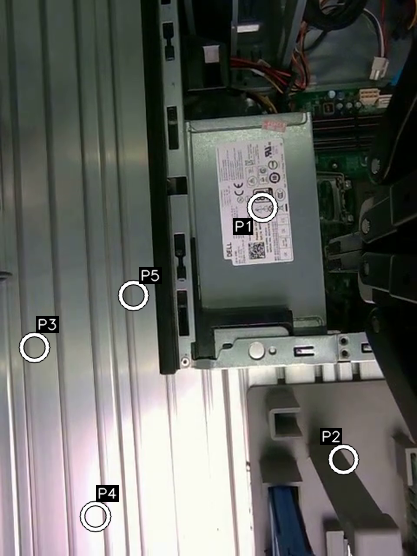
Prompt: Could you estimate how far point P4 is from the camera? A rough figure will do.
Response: 37 cm

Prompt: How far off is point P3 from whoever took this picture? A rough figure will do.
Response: 38 cm

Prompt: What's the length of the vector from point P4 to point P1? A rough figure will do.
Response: 38 cm

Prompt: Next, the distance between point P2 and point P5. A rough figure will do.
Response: 27 cm

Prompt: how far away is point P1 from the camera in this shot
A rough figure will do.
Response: 21 cm

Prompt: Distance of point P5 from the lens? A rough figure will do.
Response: 38 cm

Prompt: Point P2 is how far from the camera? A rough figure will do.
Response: 32 cm

